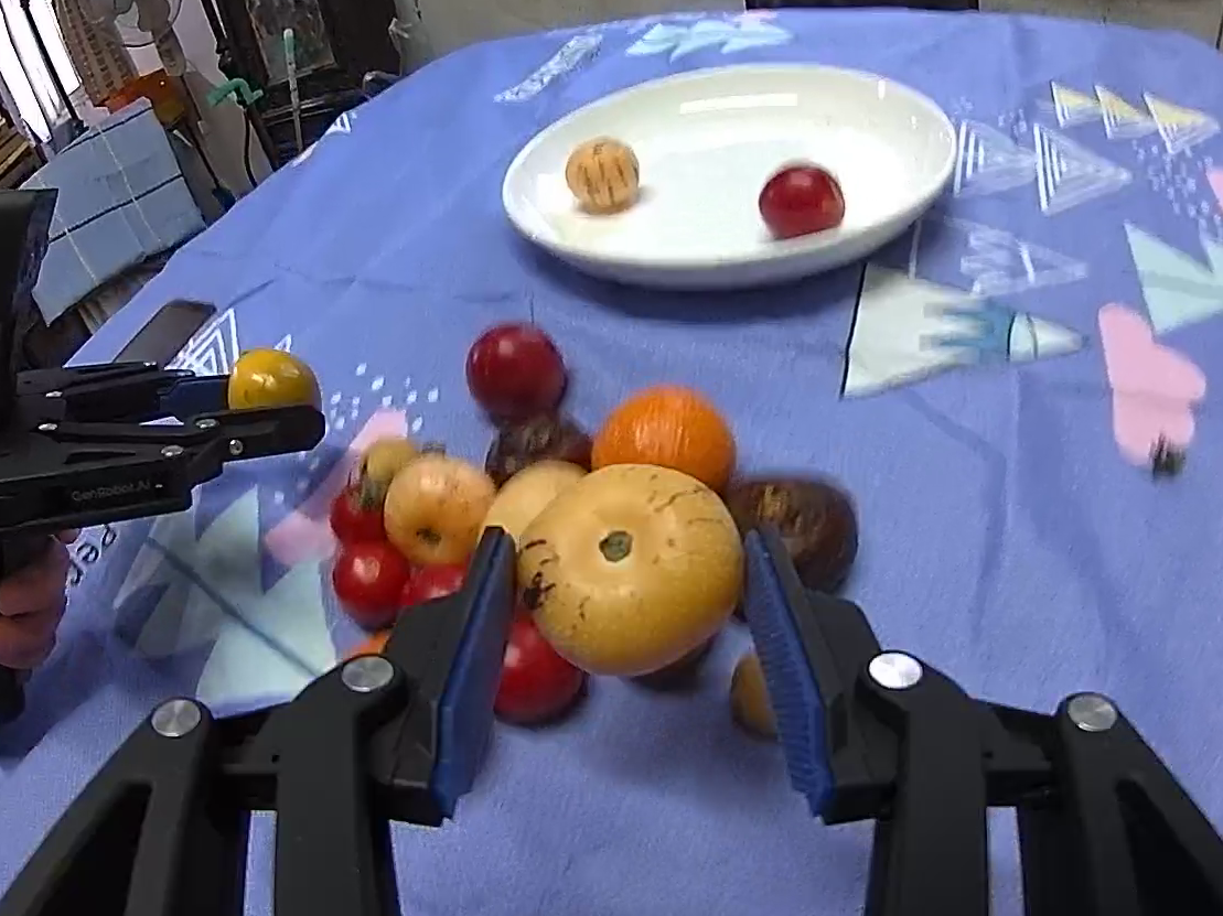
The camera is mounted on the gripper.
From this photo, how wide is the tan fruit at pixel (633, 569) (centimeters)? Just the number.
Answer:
4
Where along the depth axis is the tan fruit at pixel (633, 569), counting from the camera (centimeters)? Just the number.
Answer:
12
